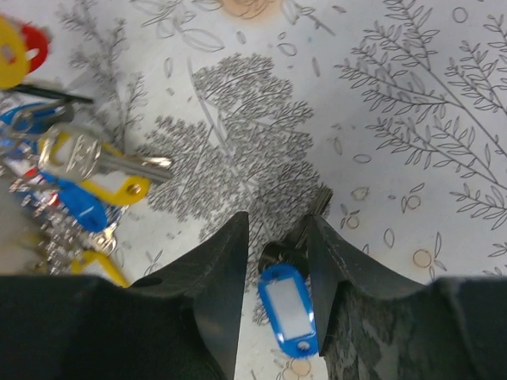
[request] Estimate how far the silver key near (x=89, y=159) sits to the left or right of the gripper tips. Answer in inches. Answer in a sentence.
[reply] I need to move sideways to line up with the silver key near (x=89, y=159), and the move is 3.2 in left.
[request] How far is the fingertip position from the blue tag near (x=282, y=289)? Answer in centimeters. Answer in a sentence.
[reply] The distance separating the blue tag near (x=282, y=289) from the fingertips is 3.6 cm.
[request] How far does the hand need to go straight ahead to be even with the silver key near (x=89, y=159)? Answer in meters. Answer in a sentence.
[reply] For the fingertips to be even with the silver key near (x=89, y=159), the arm must advance 0.016 m.
